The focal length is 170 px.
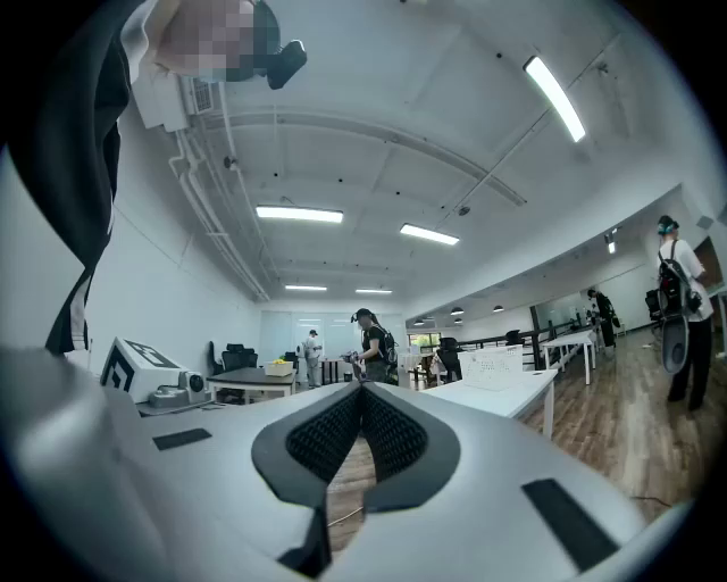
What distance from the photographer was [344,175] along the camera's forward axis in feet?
7.951

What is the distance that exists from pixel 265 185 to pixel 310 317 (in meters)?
4.217

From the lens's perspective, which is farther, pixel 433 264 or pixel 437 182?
pixel 433 264

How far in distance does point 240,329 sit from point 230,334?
56.9 centimetres

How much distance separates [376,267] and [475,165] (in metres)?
4.092

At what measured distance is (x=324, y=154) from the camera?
2.026 m

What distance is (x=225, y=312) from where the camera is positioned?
3277 mm

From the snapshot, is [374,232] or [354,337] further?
[354,337]

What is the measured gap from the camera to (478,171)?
195.3 cm

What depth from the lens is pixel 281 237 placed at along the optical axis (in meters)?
3.791

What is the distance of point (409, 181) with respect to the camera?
255.0 cm

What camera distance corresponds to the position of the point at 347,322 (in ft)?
19.523

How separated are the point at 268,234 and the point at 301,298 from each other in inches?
104.82

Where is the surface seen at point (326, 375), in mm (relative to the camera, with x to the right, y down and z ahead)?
(-1163, 2524, 4934)

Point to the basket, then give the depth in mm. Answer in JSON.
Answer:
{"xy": [500, 365], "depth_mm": 683}

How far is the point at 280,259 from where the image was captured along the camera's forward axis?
15.728 ft

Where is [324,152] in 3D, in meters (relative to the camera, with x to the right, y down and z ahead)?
(-0.571, -2.024, 2.006)
